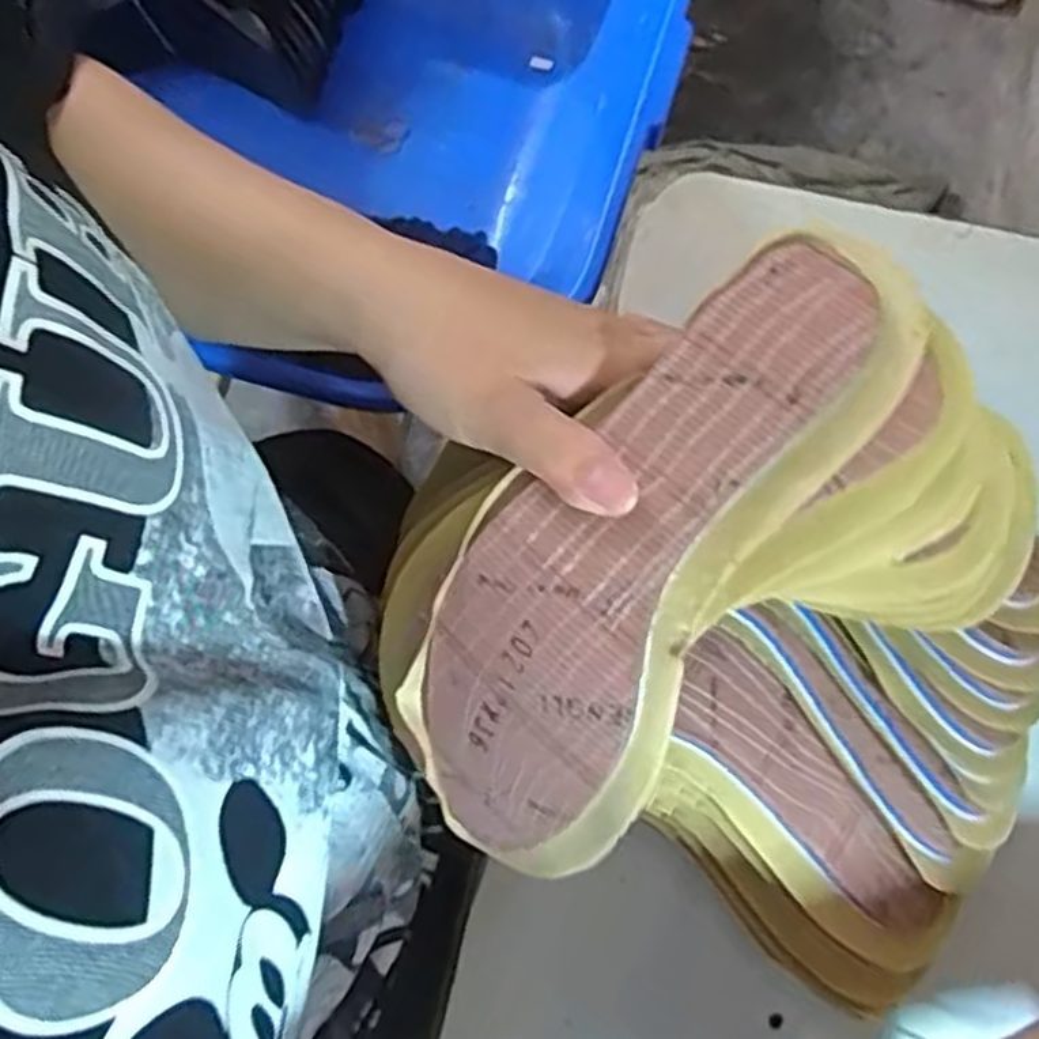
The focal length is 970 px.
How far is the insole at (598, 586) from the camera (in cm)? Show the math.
Endpoints: (808, 235), (453, 820)
Real size ≈ 22.3 cm
Apparent size = √((808 - 453)² + (820 - 235)²) = 684 px
Depth = focal length × real size / apparent size = 970 × 22.3 / 684 = 31.6 cm
